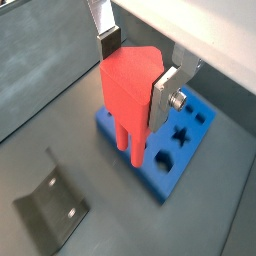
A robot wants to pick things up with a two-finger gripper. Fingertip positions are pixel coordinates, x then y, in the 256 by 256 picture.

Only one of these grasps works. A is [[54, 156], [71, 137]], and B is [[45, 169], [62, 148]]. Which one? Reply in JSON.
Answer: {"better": "B", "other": "finger_hits_object"}

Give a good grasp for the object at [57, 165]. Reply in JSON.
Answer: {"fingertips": [[51, 167], [61, 157]]}

